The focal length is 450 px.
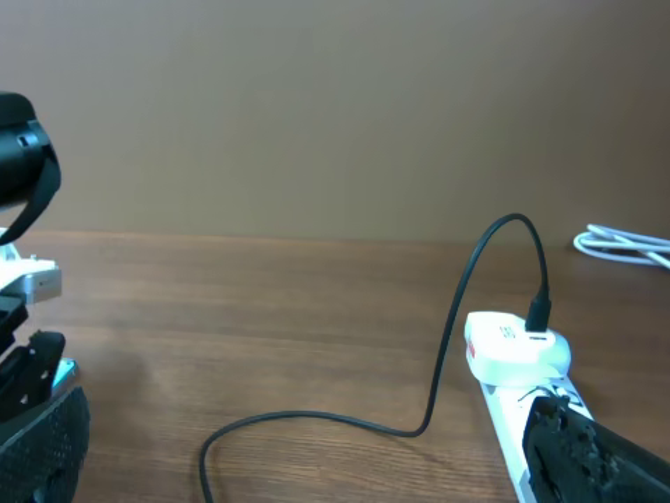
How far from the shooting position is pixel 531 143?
587mm

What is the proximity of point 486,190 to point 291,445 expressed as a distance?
43.7 centimetres

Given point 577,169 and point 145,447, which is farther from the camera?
point 577,169

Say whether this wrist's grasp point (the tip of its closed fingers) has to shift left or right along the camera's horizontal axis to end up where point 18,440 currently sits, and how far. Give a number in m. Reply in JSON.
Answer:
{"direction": "left", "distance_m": 0.045}

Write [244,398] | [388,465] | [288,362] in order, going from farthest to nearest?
1. [288,362]
2. [244,398]
3. [388,465]

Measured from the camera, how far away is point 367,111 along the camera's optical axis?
0.572 metres

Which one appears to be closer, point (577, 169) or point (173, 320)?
point (173, 320)

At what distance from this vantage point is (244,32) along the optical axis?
1.748ft

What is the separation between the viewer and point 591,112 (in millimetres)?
569

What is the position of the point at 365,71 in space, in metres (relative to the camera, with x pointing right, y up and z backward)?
(0.036, 0.218, -0.551)

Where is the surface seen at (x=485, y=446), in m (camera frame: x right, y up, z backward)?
(0.105, -0.137, -0.325)

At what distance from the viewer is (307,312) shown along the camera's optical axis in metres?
0.474

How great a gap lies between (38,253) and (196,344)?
1.044 feet

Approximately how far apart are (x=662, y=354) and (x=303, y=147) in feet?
1.455

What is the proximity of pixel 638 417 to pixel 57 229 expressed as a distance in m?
0.725

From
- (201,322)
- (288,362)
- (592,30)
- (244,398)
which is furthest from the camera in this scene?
(592,30)

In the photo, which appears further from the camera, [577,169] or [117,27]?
[577,169]

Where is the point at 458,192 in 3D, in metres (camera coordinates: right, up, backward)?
(0.165, 0.080, -0.618)

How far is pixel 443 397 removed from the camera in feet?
1.203

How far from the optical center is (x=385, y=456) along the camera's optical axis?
31.2 cm

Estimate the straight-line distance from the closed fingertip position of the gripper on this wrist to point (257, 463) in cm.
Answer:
23.8

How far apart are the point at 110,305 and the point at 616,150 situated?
633 millimetres

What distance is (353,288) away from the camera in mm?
524

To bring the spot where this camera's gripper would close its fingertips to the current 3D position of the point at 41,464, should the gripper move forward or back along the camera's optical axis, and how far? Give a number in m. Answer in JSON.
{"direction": "back", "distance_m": 0.019}

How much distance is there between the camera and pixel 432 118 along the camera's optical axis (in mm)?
575

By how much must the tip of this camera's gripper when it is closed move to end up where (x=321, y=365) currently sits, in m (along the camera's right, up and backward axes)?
(-0.006, -0.065, -0.304)

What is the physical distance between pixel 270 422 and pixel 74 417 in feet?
0.873
